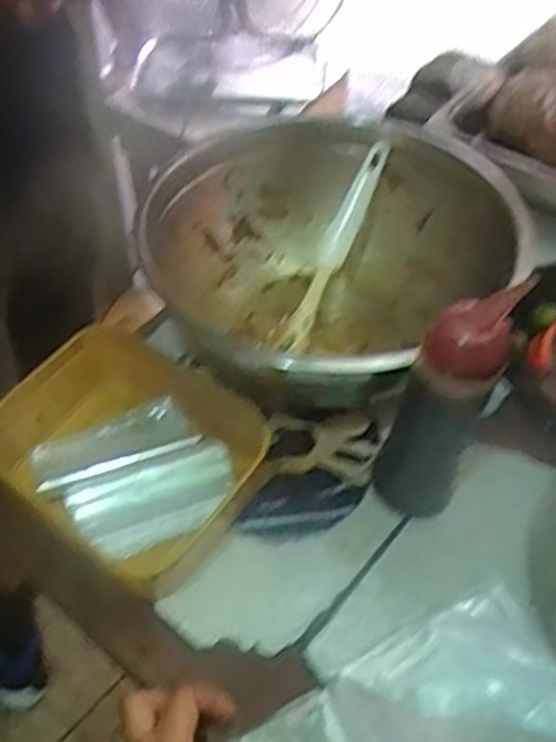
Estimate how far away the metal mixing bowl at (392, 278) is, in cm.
73.3
